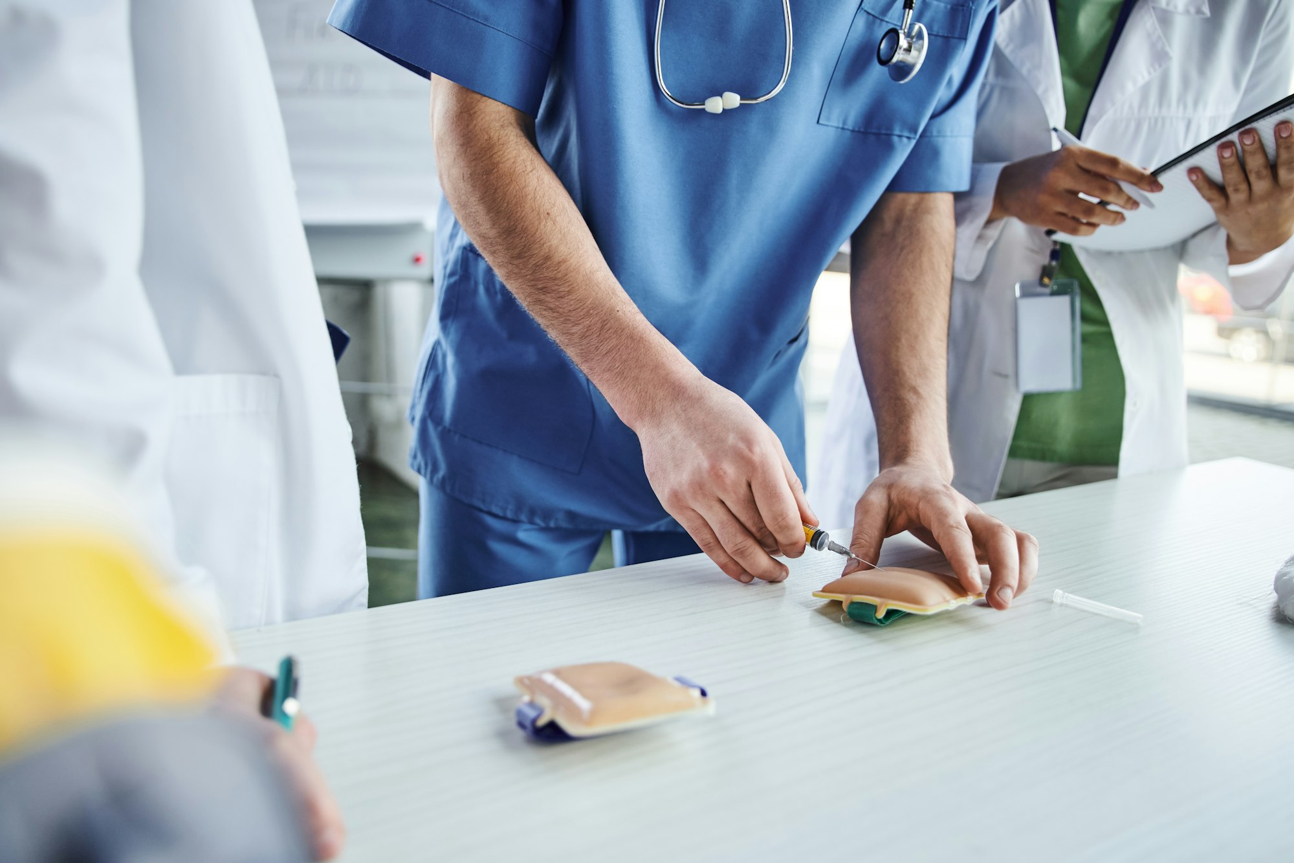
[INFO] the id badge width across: 0.06 m
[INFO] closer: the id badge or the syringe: the syringe
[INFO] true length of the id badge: 0.10 m
